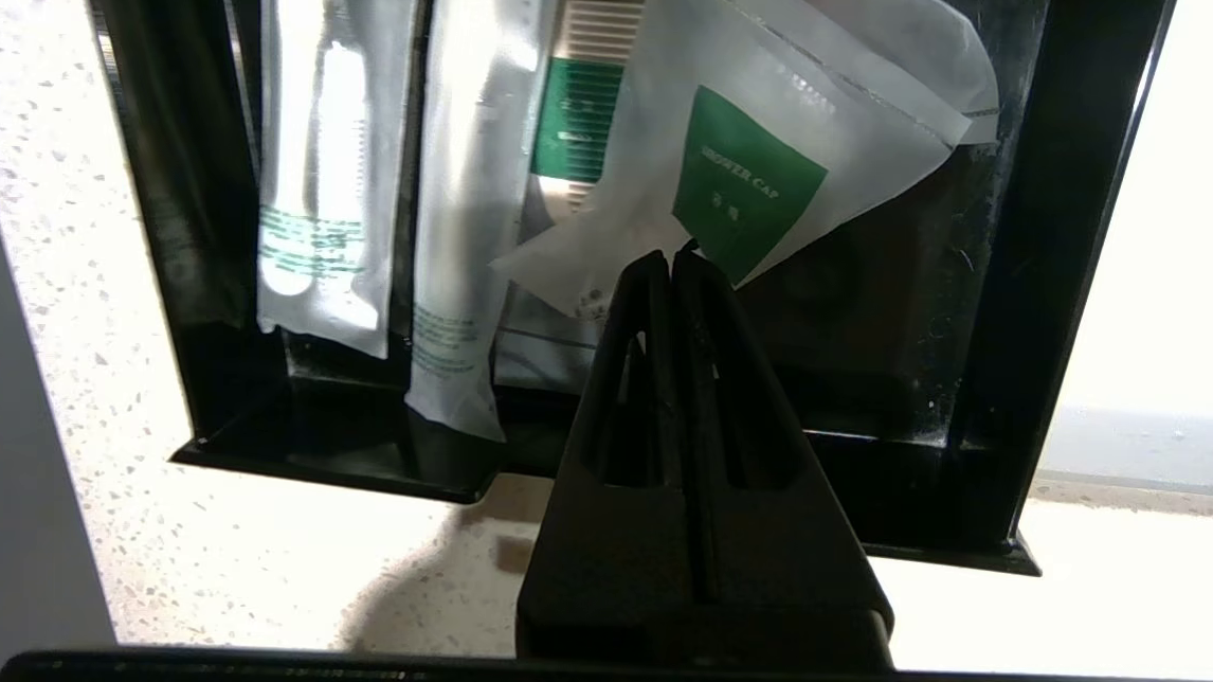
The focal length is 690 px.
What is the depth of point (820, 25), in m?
0.134
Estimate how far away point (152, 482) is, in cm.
24.7
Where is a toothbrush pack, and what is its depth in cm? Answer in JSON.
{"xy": [317, 163], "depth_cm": 17.2}
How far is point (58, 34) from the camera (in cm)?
20.0
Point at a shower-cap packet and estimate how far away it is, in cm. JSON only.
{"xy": [772, 147], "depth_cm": 14.1}
